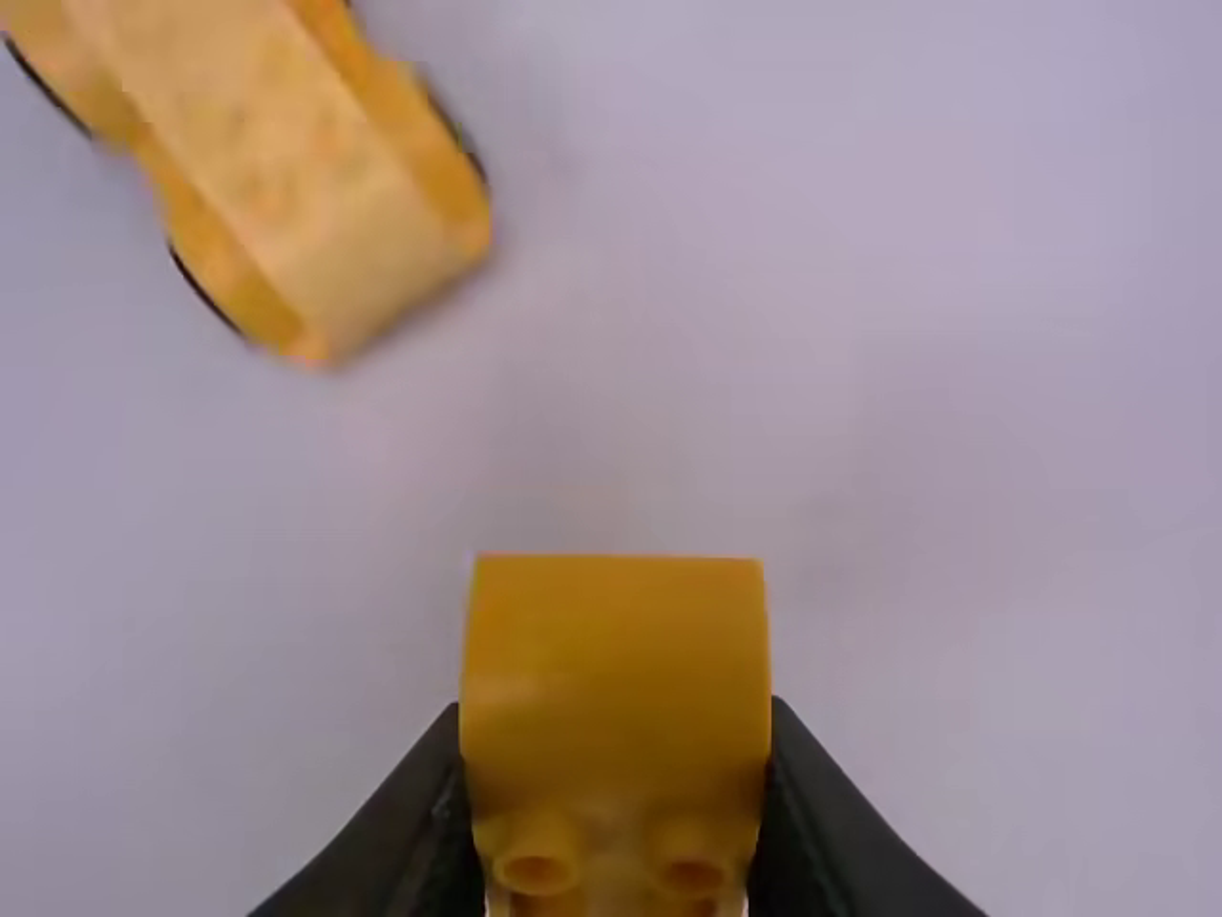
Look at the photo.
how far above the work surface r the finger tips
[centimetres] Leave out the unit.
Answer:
8.5
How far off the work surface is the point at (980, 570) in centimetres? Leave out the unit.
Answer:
0.0
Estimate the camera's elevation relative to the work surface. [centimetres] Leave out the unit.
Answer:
17.6
